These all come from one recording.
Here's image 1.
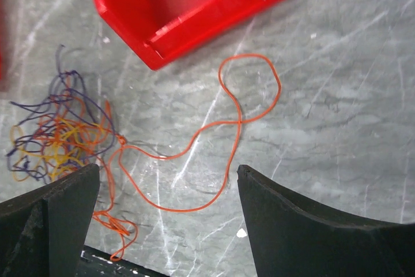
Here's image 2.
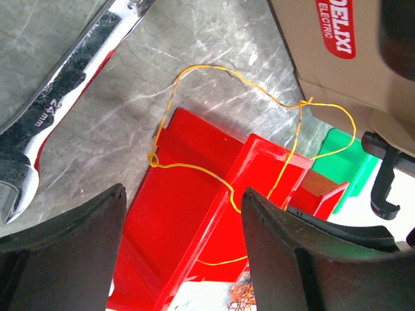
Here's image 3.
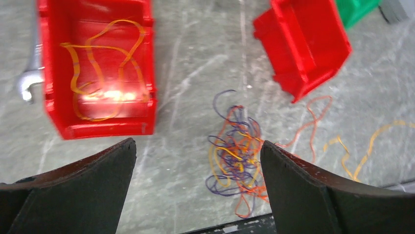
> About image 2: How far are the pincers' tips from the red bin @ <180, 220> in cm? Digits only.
5.1
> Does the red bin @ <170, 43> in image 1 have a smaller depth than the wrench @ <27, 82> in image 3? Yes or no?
Yes
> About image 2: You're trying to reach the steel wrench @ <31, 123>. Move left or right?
left
